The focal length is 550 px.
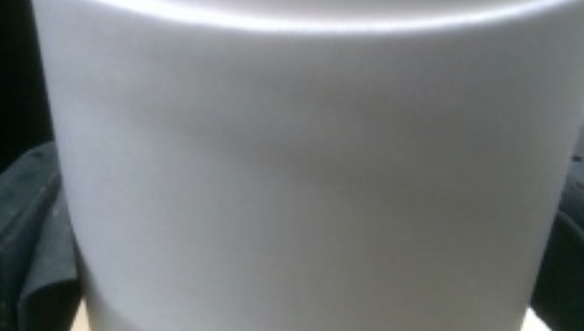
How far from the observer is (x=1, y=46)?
0.988m

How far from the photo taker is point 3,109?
1.011 m

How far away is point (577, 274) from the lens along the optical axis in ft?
0.268

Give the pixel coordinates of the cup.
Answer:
[317,117]

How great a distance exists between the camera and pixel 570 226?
0.268 ft

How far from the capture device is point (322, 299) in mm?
57

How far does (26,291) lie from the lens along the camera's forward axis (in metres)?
0.066

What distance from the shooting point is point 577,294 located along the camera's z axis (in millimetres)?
82

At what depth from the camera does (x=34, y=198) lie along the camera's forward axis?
0.074 meters
